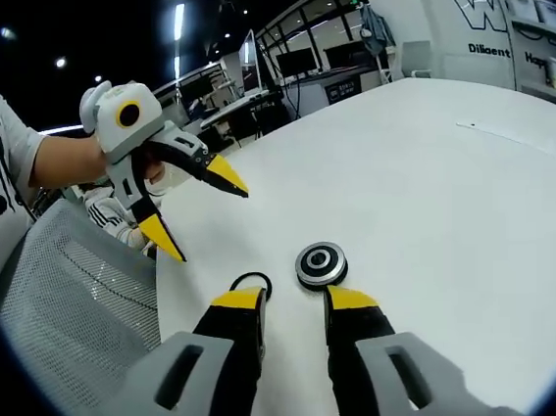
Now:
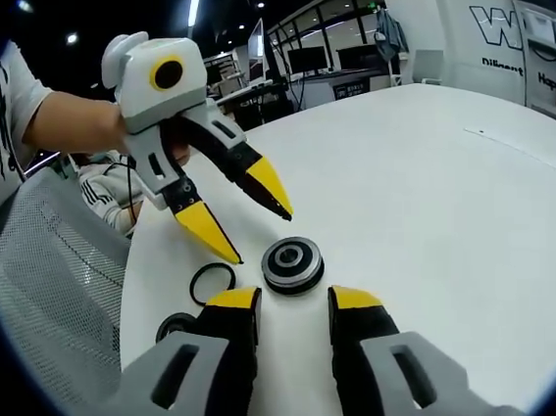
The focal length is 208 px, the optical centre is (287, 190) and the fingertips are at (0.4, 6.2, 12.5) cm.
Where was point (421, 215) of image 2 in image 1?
[422, 213]
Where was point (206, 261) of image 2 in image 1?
[241, 272]
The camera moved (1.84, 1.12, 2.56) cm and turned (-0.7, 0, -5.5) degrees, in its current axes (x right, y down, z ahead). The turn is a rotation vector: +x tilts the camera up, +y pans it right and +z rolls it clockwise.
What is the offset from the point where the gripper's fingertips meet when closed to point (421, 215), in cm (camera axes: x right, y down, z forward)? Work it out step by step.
Match in image 1: (422, 213)
Lens distortion: too large to triangulate
Depth: about 15.3 cm
Right of the camera: about 11.6 cm
Down from the camera: about 2.2 cm
From the fingertips = (right, down, depth) - fingertips = (11.6, 2.2, 15.3) - (0.4, 6.2, 12.5) = (11.2, -4.0, 2.8) cm
If I closed now, would that point be between the fingertips? no
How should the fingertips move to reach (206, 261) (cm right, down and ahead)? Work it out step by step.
Match in image 1: (241, 272)
Lens distortion: too large to triangulate
Depth: about 17.5 cm
Right of the camera: about -7.6 cm
Down from the camera: about 6.7 cm
From the fingertips = (right, down, depth) - fingertips = (-7.6, 6.7, 17.5) - (0.4, 6.2, 12.5) = (-8.0, 0.5, 5.0) cm
If I closed now, would that point be between the fingertips? no
